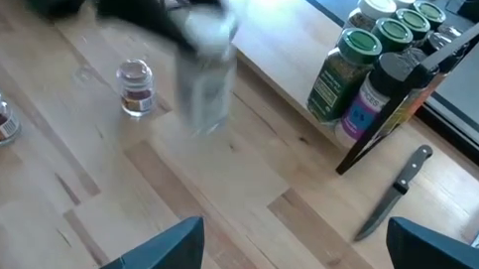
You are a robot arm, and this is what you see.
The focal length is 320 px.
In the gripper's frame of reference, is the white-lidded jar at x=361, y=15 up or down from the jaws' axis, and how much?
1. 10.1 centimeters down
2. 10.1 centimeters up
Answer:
2
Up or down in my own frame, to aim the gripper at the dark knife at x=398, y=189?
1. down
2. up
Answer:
1
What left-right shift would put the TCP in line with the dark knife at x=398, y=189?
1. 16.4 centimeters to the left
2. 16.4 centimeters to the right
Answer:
2
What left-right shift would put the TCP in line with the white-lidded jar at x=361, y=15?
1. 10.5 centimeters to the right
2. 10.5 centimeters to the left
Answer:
1
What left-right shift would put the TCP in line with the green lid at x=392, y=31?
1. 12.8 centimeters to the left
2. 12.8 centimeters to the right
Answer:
2
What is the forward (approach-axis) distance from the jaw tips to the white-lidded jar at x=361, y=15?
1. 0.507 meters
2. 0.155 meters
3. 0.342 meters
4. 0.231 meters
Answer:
3
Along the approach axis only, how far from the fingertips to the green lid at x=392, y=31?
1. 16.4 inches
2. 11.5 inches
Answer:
2
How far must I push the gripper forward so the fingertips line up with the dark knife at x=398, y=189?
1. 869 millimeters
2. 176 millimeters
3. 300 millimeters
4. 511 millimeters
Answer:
3
